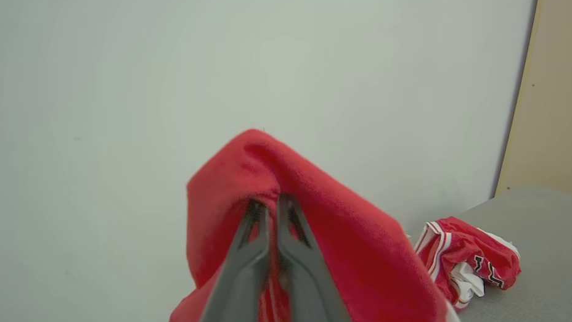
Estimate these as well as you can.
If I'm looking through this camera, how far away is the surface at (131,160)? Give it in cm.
52 centimetres
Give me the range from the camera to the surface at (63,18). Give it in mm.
427 millimetres
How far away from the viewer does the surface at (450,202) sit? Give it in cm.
130 centimetres
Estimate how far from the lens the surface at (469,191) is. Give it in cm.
134 centimetres
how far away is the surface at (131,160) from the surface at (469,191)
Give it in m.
1.37 metres
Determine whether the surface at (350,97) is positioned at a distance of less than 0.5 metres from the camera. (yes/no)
No
